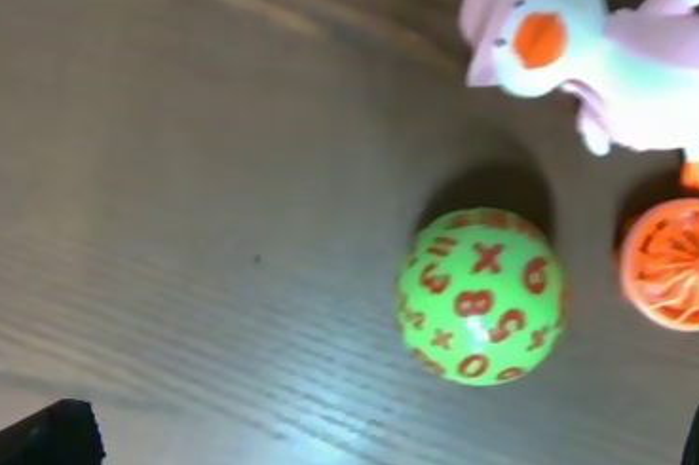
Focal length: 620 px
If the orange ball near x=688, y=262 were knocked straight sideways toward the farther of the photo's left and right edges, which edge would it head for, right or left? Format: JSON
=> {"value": "left"}
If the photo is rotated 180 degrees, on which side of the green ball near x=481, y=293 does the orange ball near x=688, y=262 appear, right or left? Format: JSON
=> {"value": "left"}
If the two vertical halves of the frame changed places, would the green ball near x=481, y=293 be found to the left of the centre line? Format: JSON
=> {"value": "yes"}
